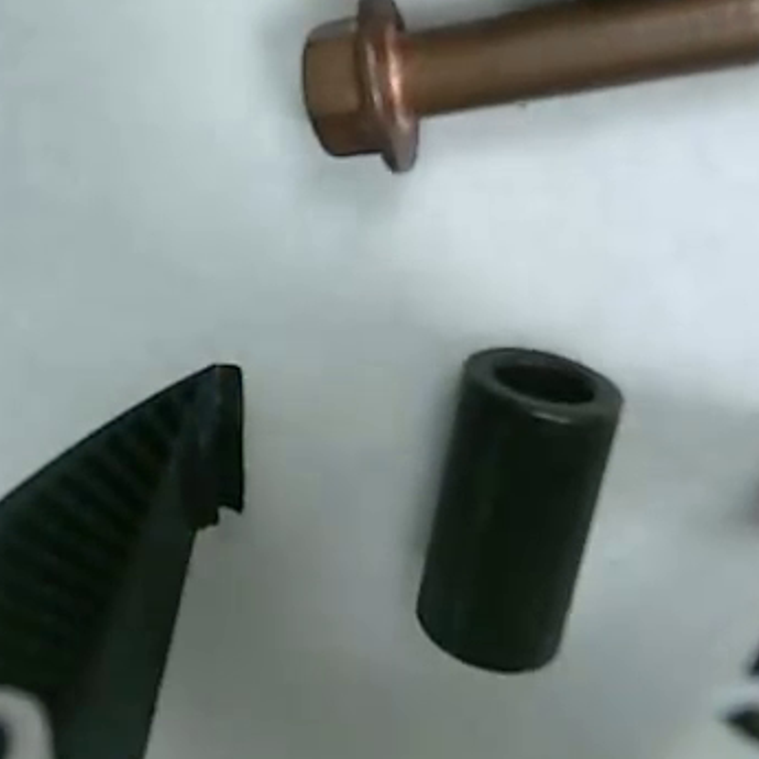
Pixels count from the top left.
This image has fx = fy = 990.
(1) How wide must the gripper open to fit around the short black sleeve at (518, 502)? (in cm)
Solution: 1.8 cm
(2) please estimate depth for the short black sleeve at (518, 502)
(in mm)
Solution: 111 mm
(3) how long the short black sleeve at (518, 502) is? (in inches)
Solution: 1.5 in
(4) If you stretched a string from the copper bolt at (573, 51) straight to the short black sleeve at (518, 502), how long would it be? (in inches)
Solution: 2.0 in
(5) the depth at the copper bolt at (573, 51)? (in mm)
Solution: 98 mm
